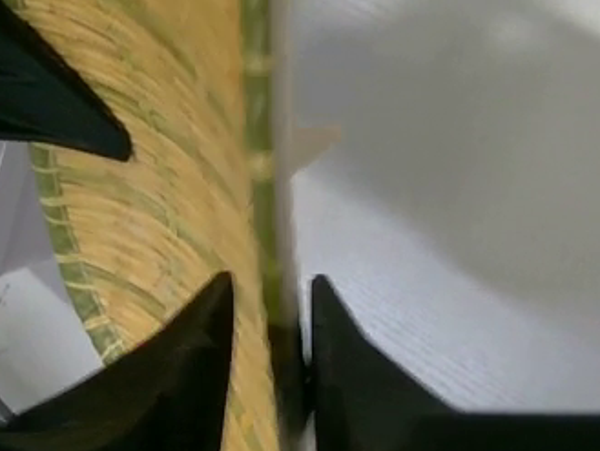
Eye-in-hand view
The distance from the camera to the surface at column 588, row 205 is 310 mm.
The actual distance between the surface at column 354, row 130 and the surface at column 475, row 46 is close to 75 mm.
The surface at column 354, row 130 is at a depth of 371 mm.
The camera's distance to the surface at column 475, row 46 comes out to 331 mm.
